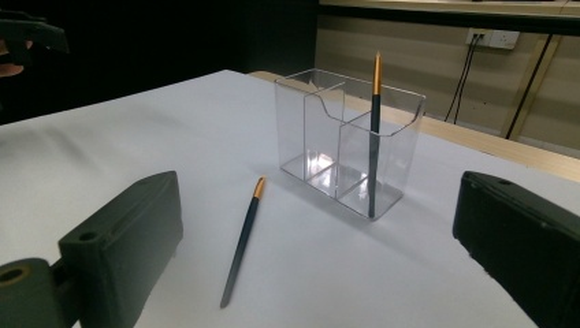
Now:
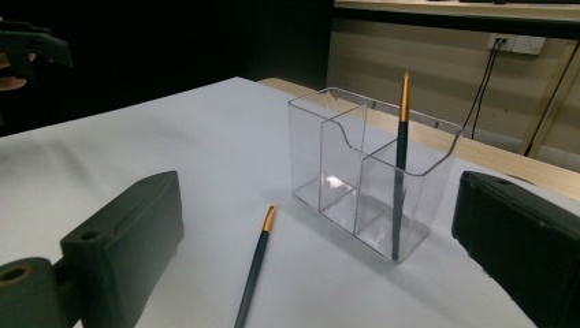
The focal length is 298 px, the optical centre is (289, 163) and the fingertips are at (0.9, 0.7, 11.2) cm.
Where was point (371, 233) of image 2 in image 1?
[351, 197]
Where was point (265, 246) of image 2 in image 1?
[255, 209]
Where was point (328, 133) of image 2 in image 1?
[310, 105]
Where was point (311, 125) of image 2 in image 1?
[295, 99]
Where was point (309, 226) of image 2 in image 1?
[296, 193]
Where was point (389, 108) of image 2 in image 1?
[364, 87]
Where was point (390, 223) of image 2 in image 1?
[366, 185]
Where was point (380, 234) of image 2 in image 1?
[359, 197]
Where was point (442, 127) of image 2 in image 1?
[411, 101]
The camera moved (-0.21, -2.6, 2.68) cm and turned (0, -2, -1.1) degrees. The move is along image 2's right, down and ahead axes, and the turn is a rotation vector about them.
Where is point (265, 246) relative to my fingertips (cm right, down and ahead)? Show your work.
Match in image 1: (255, 209)
Lens distortion: small
Without the rotation = (255, 209) rotated by (0, 2, 1.1) degrees = (265, 208)
Disparity in y = 208 − 246 = -38 px
Pixels from centre = 208 − 163 = 45 px
Depth = (focal length × move down − pixels from centre × move ahead) ÷ disparity = (298 × (-2.6) − 45 × 2.68) ÷ (-38) = (-774.8 − 120.6) ÷ (-38) = -895.4 ÷ (-38) = 23.6 cm
Right of the camera = (x − centre x) × depth ÷ focal length = (265 − 289) × 23.6 ÷ 298 = -1.9 cm
Down from the camera = (y − centre y) × depth ÷ focal length = (246 − 163) × 23.6 ÷ 298 = 6.6 cm
Offset = (right, down, depth) − fingertips = (-1.9, 6.6, 23.6) − (0.9, 0.7, 11.2) = (-2.8, 5.9, 12.4) cm
Would the fingertips close on that exact spot? no
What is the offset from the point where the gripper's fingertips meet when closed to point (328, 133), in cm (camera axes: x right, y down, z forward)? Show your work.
Match in image 1: (310, 105)
Lens distortion: small
Without the rotation = (310, 105) rotated by (0, 2, 1.1) degrees = (322, 105)
Disparity in y = 105 − 133 = -28 px
Pixels from centre = 105 − 163 = -58 px
Depth = (focal length × move down − pixels from centre × move ahead) ÷ disparity = (298 × (-2.6) − (-58) × 2.68) ÷ (-28) = (-774.8 − (-155.44)) ÷ (-28) = -619.36 ÷ (-28) = 22.1 cm
Right of the camera = (x − centre x) × depth ÷ focal length = (328 − 289) × 22.1 ÷ 298 = 2.9 cm
Down from the camera = (y − centre y) × depth ÷ focal length = (133 − 163) × 22.1 ÷ 298 = -2.2 cm
Offset = (right, down, depth) − fingertips = (2.9, -2.2, 22.1) − (0.9, 0.7, 11.2) = (2.0, -2.9, 10.9) cm
Would the fingertips close on that exact spot? no
